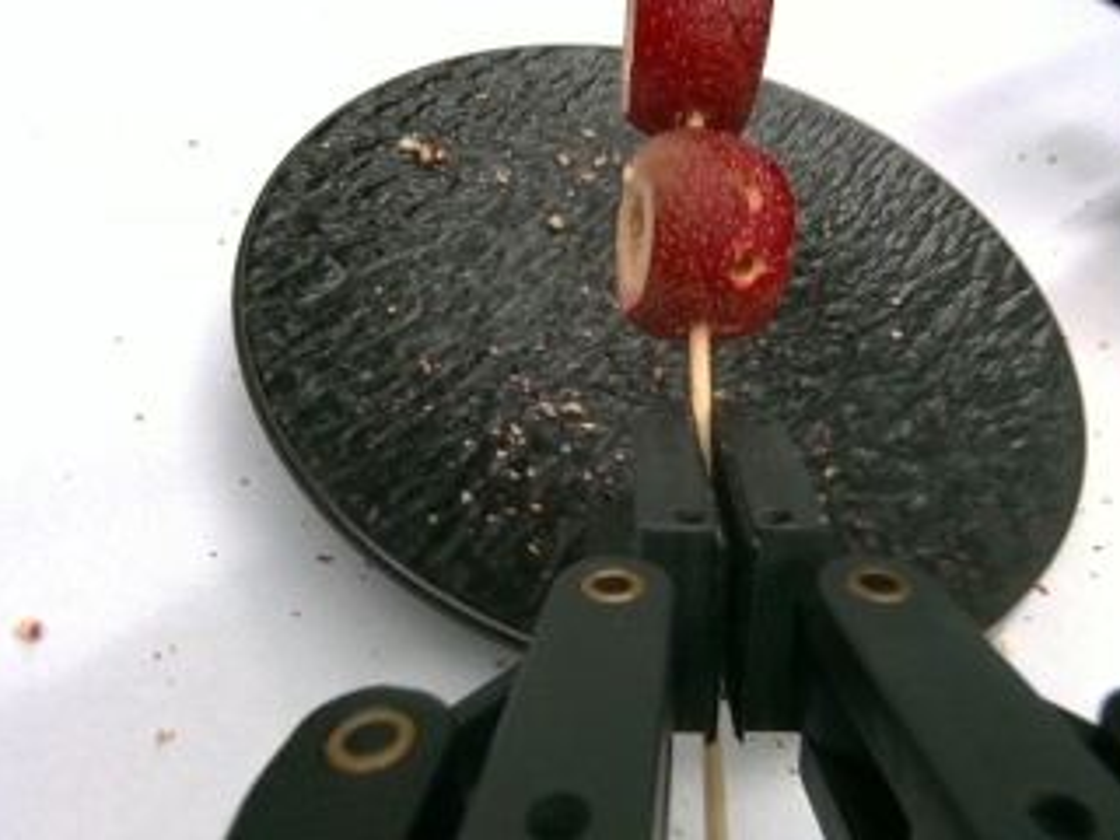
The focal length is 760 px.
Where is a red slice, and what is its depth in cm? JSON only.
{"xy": [708, 211], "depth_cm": 8.7}
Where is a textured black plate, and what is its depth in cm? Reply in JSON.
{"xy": [449, 365], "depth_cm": 17.3}
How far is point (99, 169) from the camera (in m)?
0.204
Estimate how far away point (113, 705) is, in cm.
13.1
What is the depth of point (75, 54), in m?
0.230
